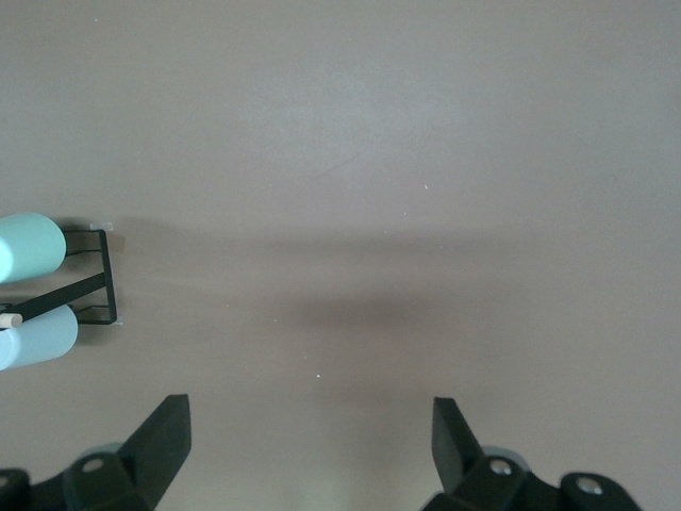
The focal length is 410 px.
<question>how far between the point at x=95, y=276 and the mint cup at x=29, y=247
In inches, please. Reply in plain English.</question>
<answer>As the crow flies, the point at x=95, y=276 to the mint cup at x=29, y=247 is 4.6 inches.</answer>
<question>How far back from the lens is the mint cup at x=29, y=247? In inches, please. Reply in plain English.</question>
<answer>The distance from the camera to the mint cup at x=29, y=247 comes out to 16.4 inches.</answer>
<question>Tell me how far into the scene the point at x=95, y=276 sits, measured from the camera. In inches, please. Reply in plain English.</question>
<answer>From where the picture was taken, the point at x=95, y=276 is about 20.9 inches away.</answer>
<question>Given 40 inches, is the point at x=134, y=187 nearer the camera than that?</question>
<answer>Yes.</answer>
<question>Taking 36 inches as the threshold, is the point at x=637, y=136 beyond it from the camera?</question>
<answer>No.</answer>
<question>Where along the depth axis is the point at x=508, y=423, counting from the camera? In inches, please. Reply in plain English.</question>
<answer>The image puts the point at x=508, y=423 at a depth of 23.2 inches.</answer>
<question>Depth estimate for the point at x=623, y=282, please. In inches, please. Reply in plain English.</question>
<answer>The estimated depth of the point at x=623, y=282 from the camera is 21.2 inches.</answer>
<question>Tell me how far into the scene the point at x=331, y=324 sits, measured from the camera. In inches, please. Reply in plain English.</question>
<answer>From the lens, the point at x=331, y=324 is about 22.3 inches away.</answer>
